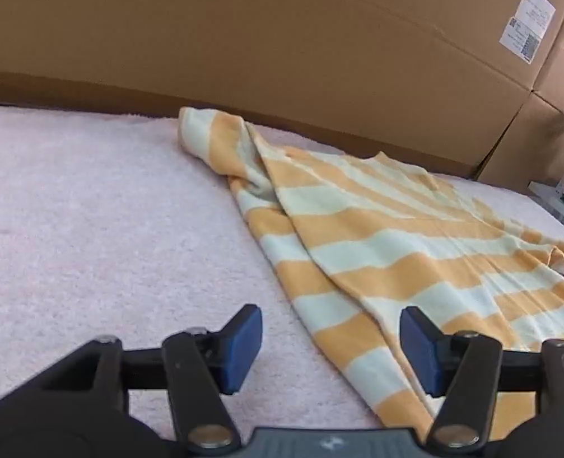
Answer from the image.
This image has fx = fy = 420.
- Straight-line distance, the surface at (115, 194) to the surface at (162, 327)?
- Approximately 10.5 centimetres.
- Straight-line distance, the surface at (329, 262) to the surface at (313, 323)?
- Approximately 4.5 centimetres.
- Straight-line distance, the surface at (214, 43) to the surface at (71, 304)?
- Approximately 25.8 centimetres.
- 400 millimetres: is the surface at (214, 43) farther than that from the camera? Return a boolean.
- False
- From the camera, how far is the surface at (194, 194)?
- Maybe 27.0 centimetres.
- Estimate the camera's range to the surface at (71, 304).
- The depth is 16.4 centimetres.
